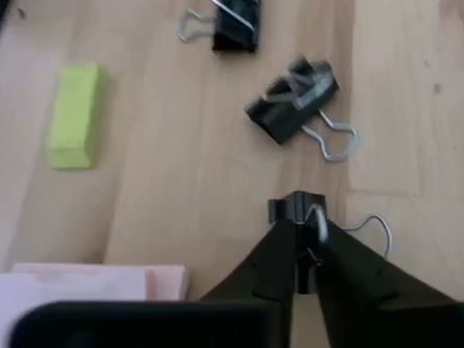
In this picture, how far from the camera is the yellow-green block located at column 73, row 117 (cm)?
~14.7 centimeters
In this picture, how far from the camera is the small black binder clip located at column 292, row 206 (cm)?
~11.8 centimeters
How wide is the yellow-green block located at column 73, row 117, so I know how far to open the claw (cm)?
~2.3 centimeters
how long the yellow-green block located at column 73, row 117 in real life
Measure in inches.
~1.9 inches
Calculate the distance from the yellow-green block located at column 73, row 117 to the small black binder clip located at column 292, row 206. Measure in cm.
~10.5 centimeters
